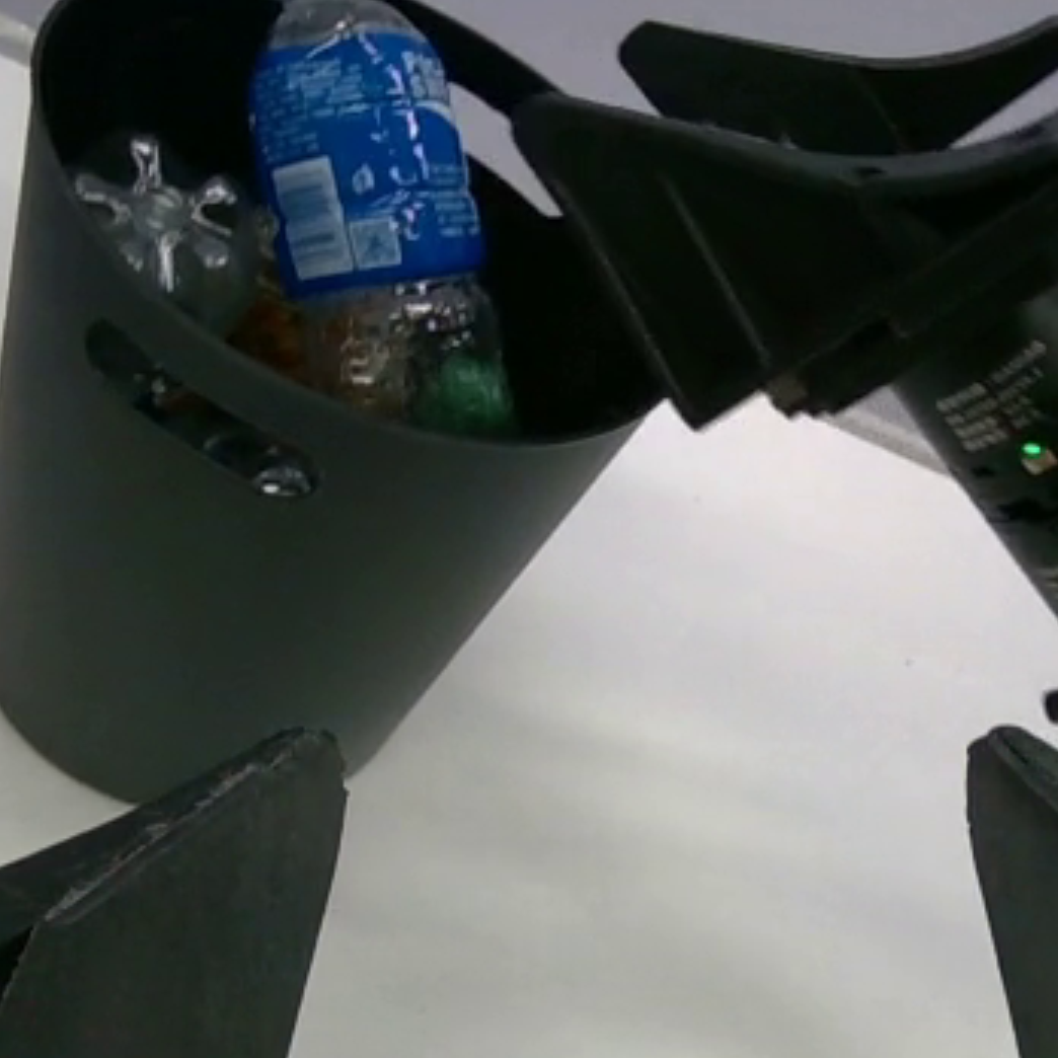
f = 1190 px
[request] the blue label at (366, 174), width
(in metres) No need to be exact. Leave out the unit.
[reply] 0.06
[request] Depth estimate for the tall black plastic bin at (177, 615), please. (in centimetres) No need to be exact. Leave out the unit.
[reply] 35
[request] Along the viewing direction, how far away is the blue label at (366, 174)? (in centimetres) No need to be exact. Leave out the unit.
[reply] 34
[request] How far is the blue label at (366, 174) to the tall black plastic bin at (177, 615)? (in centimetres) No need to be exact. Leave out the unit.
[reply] 14
